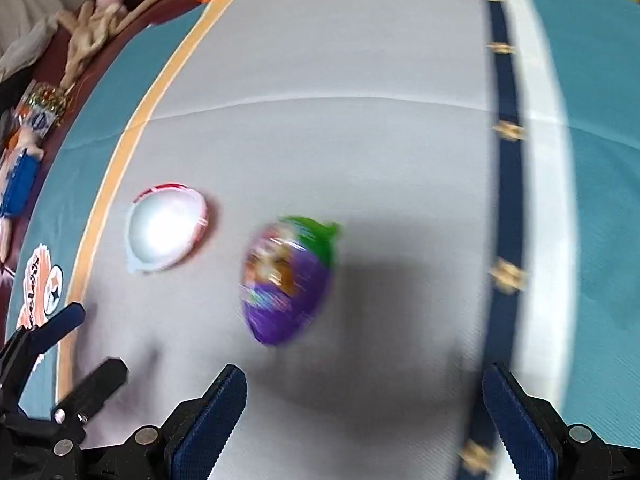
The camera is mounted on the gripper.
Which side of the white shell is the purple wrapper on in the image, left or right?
right
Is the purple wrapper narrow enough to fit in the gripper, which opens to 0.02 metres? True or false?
False.
